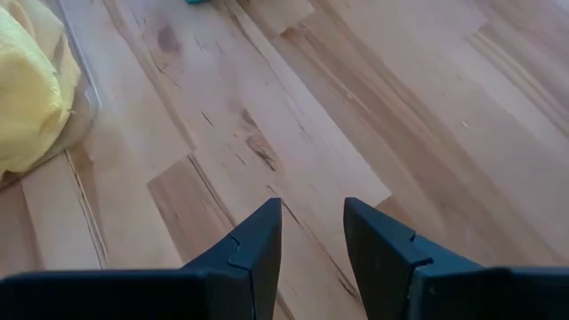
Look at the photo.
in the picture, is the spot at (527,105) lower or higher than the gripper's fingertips Higher.
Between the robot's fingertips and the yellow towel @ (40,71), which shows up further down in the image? The robot's fingertips.
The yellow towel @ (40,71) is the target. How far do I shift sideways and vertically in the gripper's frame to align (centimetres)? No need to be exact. 19 centimetres left, then 4 centimetres up.
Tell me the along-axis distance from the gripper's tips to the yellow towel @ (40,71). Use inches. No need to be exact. ~5 inches.
